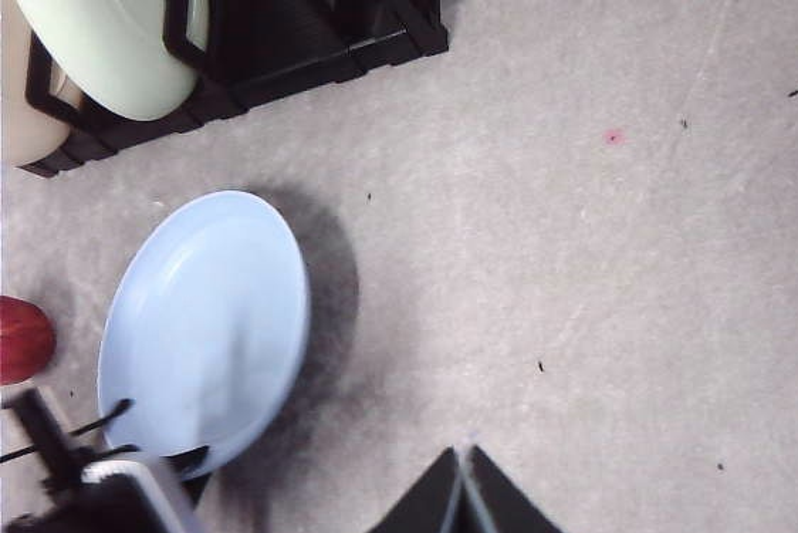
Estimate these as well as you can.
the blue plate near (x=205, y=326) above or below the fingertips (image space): Above.
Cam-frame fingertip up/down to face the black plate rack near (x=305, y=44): Up.
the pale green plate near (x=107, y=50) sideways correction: Left: 204 mm.
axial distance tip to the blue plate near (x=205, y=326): 318 mm.
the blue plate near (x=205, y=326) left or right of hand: Left.
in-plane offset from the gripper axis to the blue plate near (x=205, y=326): Left: 186 mm and down: 86 mm.
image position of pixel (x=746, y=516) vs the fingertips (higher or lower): Lower.
